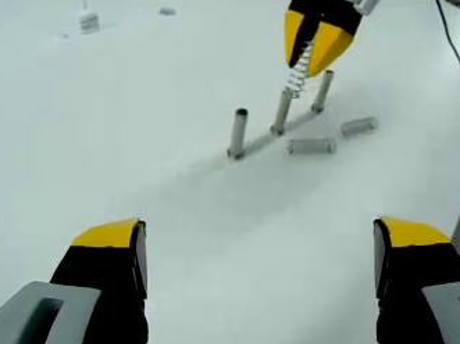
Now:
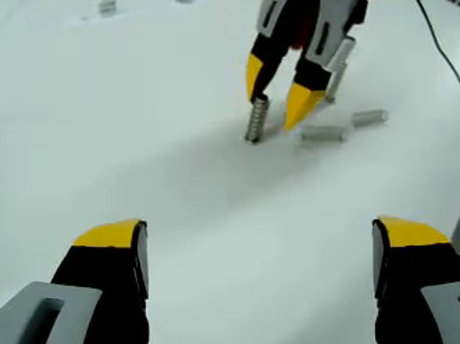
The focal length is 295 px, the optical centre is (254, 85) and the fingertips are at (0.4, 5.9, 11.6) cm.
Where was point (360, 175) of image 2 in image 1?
[352, 186]
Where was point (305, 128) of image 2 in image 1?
[291, 142]
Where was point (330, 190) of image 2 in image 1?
[320, 204]
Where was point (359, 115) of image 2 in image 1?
[348, 125]
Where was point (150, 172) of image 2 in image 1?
[142, 194]
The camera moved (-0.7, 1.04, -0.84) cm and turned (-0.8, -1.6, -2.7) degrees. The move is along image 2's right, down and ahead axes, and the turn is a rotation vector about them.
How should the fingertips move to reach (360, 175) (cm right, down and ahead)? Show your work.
In image 1: (352, 186)
Lens distortion: too large to triangulate
Estimated depth ≈ 28.4 cm
Right of the camera ≈ 11.1 cm
Down from the camera ≈ 9.5 cm
From the fingertips = (right, down, depth) - fingertips = (11.1, 9.5, 28.4) - (0.4, 5.9, 11.6) = (10.7, 3.6, 16.8) cm
If I closed now, would that point be between the fingertips? no
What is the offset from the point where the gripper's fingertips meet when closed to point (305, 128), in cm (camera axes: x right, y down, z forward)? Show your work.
In image 1: (291, 142)
Lens distortion: too large to triangulate
Estimated depth ≈ 31.7 cm
Right of the camera = (x - centre x) * depth / focal length = (305 - 254) * 31.7 / 295 = 5.5 cm
Down from the camera = (y - centre y) * depth / focal length = (128 - 85) * 31.7 / 295 = 4.6 cm
From the fingertips = (right, down, depth) - fingertips = (5.5, 4.6, 31.7) - (0.4, 5.9, 11.6) = (5.1, -1.3, 20.1) cm
If I closed now, would that point be between the fingertips? no
